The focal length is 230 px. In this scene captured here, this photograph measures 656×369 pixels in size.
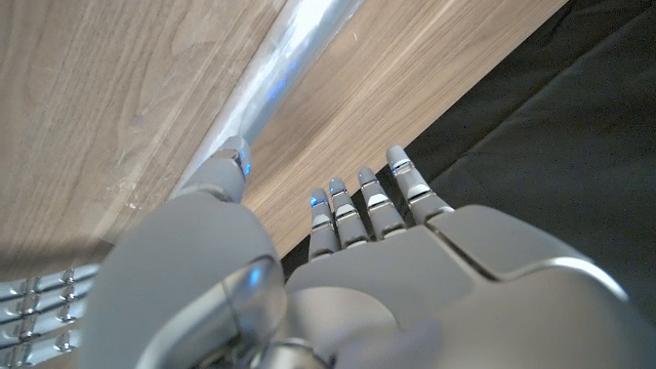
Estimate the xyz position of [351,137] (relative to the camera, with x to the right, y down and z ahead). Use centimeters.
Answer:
(4.6, -7.8, 37.1)

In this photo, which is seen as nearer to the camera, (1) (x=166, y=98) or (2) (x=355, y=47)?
(1) (x=166, y=98)

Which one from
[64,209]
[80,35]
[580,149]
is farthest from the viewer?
[580,149]

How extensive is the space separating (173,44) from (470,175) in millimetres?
433

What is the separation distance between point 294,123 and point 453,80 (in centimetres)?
27.5

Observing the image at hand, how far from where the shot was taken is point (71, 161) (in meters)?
0.24

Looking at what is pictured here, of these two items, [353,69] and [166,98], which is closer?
[166,98]

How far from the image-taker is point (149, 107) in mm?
231

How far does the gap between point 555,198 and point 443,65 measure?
230mm

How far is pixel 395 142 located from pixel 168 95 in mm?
351

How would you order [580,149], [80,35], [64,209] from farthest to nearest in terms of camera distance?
[580,149], [64,209], [80,35]

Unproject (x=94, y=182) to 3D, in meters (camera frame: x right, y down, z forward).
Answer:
(-0.262, -0.008, 0.262)

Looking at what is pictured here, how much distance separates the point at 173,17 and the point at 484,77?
481 mm

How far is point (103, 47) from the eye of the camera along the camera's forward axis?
0.621 feet

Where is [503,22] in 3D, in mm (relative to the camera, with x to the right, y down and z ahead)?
(265, -227, 334)

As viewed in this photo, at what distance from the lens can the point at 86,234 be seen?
0.991ft

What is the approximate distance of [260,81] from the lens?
0.24 metres

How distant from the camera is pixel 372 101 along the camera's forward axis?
1.114ft

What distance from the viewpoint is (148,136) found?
0.819 ft

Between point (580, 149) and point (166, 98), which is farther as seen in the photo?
point (580, 149)

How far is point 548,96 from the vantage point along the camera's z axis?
349mm

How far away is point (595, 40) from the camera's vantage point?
1.097 ft

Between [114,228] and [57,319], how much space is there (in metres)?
0.12
